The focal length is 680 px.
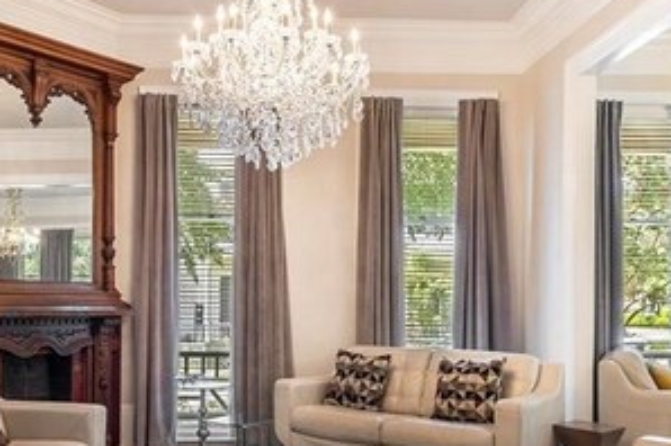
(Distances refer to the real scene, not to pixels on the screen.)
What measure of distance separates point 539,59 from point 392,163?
1.26 metres

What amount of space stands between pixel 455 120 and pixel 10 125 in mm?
3273

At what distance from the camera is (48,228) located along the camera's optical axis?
4.54m

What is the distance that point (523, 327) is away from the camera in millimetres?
5266

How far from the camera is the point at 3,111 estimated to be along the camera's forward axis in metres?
4.40

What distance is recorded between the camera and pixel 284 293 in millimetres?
5114

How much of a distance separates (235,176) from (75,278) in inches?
56.3

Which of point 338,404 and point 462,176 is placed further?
point 462,176

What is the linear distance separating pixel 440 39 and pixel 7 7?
3.07m

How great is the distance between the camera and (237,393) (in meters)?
4.98

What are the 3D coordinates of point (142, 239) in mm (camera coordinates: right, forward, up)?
(-1449, 4993, -134)

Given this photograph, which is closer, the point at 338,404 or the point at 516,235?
the point at 338,404

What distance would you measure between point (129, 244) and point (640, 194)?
4.05 metres

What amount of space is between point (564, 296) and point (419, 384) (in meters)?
1.13

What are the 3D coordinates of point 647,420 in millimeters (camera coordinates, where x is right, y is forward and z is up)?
(1908, 4322, -1236)

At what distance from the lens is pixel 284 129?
3435 millimetres

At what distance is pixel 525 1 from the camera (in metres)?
4.98

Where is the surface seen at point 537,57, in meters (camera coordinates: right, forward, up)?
(1.43, 5.32, 1.17)

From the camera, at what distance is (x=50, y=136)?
15.2ft

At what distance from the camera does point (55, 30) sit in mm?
4750
